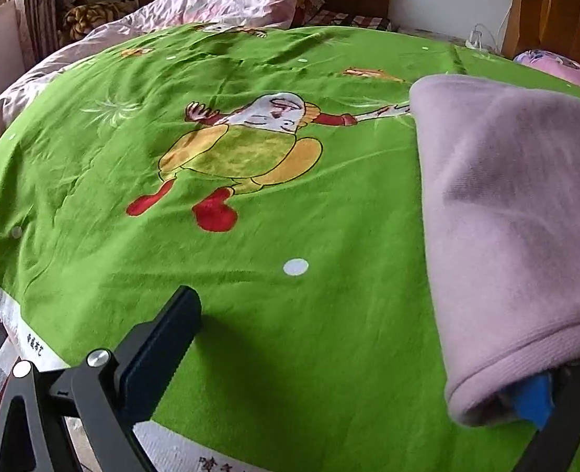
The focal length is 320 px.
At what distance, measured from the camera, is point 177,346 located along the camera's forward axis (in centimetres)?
9.5

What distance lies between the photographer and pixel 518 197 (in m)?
0.10

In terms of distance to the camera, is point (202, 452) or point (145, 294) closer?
point (202, 452)

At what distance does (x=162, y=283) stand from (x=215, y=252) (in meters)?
0.03

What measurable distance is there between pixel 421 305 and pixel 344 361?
0.04m

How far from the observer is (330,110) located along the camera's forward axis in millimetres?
222

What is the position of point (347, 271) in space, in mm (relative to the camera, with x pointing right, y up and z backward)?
(23, -14, -132)

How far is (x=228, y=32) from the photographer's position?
352 mm

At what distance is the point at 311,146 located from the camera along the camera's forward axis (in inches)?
7.50

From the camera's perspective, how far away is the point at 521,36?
0.97 meters

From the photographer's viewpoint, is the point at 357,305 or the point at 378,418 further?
the point at 357,305

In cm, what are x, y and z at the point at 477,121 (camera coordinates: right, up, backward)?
(8.6, 5.2, -12.6)

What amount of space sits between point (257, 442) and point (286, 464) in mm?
12

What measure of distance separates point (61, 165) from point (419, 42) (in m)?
0.47

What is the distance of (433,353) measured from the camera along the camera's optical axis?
0.11m

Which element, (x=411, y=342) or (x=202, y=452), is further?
(x=411, y=342)

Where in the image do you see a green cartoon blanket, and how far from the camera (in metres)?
[243, 190], 0.166 metres

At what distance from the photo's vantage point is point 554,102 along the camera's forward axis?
125mm

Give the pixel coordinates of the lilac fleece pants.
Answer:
[556, 221]
